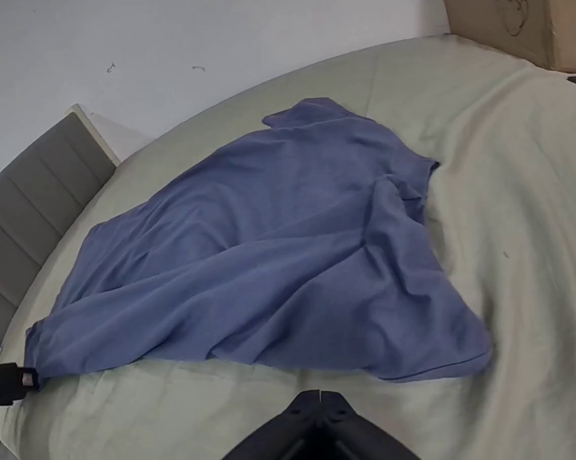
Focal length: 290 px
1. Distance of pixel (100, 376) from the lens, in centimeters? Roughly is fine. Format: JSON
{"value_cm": 24}
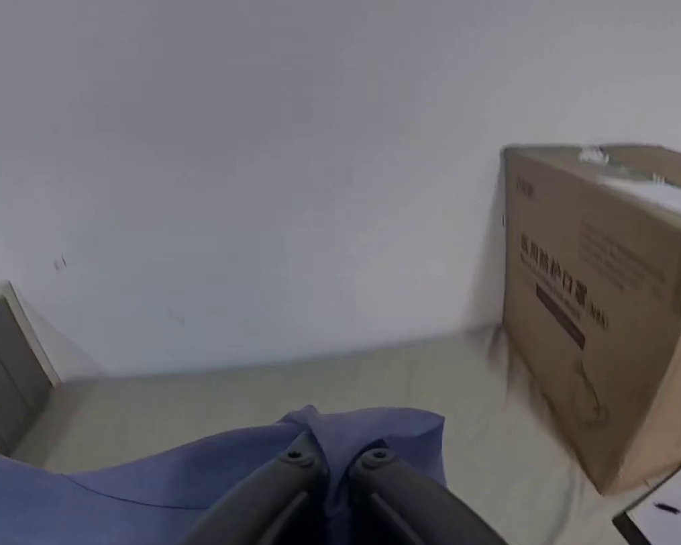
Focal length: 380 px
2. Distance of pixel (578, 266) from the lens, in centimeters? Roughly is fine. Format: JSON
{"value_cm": 61}
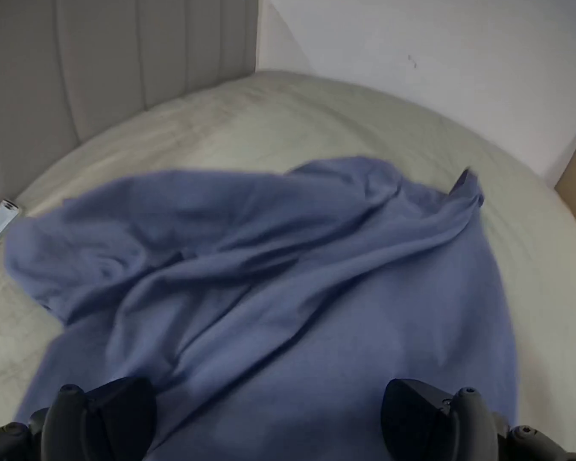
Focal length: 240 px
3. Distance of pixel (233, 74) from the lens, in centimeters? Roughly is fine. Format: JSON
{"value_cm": 67}
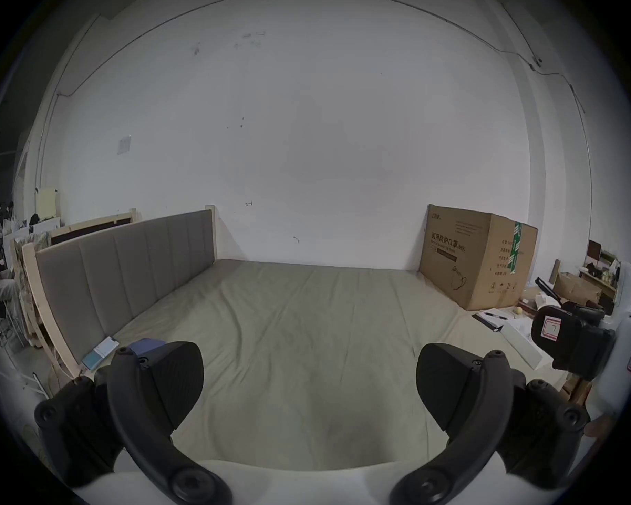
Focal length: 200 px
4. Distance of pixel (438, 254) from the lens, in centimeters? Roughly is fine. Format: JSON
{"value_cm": 110}
